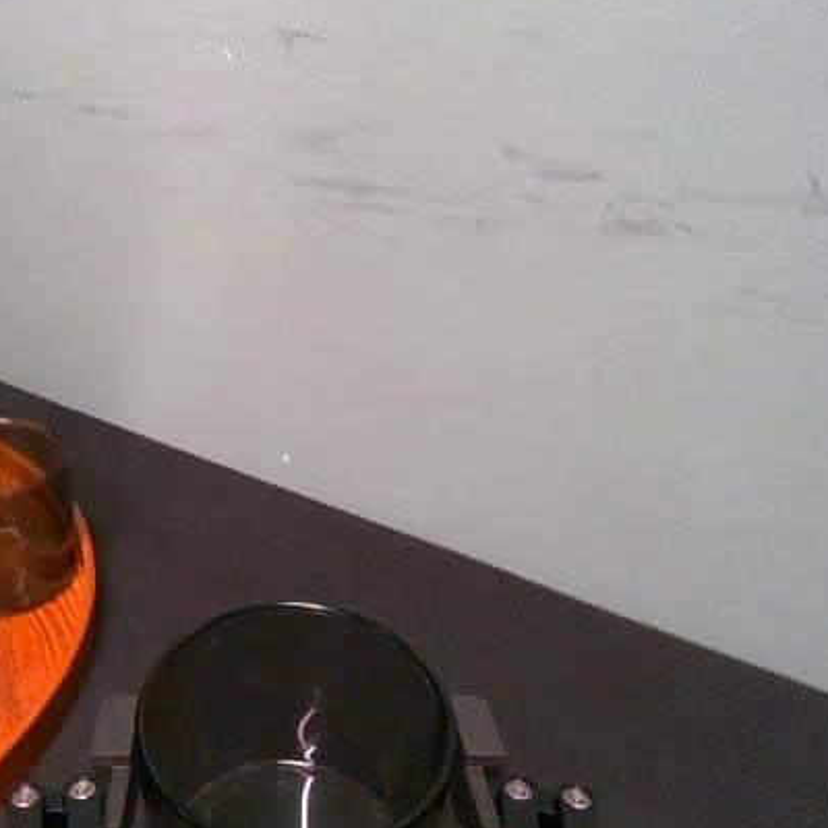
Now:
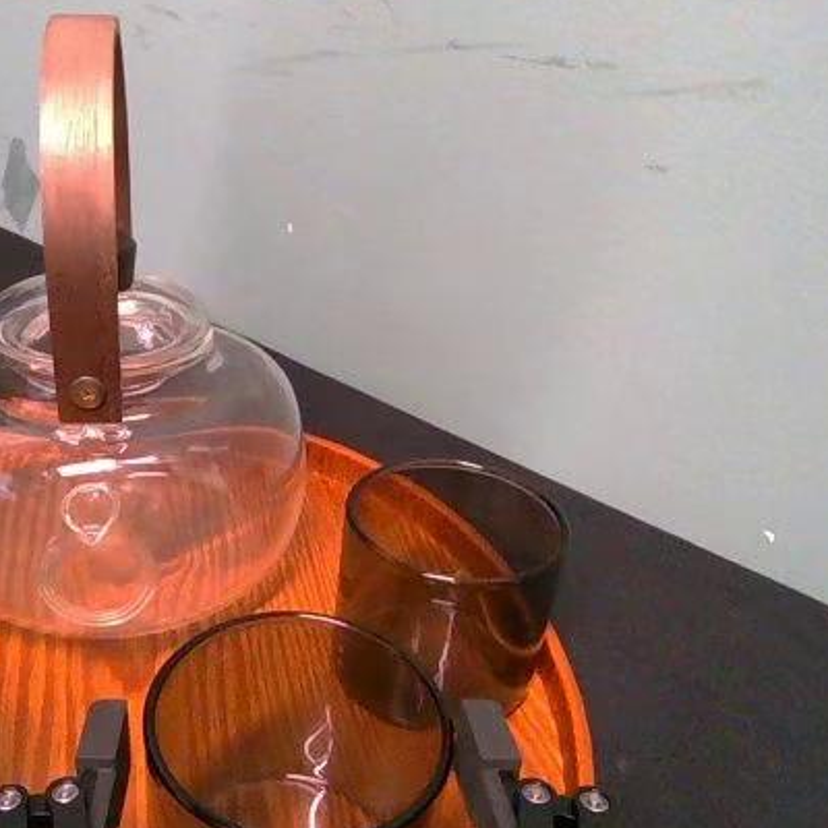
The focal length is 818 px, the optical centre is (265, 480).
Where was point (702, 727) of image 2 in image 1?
[199, 589]
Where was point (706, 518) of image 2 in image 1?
[246, 450]
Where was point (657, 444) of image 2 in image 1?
[206, 398]
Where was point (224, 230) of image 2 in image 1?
out of view
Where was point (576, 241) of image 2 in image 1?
[127, 246]
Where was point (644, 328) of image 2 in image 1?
[182, 310]
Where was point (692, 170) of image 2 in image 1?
[187, 192]
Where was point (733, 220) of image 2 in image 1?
[218, 228]
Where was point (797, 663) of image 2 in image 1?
[281, 540]
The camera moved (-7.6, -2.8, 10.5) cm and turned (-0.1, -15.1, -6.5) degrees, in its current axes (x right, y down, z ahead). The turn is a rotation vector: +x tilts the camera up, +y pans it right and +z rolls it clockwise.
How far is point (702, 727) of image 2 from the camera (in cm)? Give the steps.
In image 1: (199, 589)
Lens distortion: small
Corrected for the turn = (199, 589) rotated by (0.1, 15.1, 6.5) degrees = (404, 593)
Disparity in x = 404 − 702 = -298 px
Pixels from centre = 404 − 265 = 139 px
Depth = (focal length × move right − pixels from centre × move ahead) / disparity = (818 × (-7.6) − 139 × 10.5) / (-298) = (-6216.8 − 1459.5) / (-298) = -7676.3 / (-298) = 25.8 cm
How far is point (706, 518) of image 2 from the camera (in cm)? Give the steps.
In image 1: (246, 450)
Lens distortion: small
Corrected for the turn = (246, 450) rotated by (0.1, 15.1, 6.5) degrees = (469, 458)
Disparity in x = 469 − 706 = -237 px
Pixels from centre = 469 − 265 = 204 px
Depth = (focal length × move right − pixels from centre × move ahead) / disparity = (818 × (-7.6) − 204 × 10.5) / (-237) = (-6216.8 − 2142) / (-237) = -8358.8 / (-237) = 35.3 cm
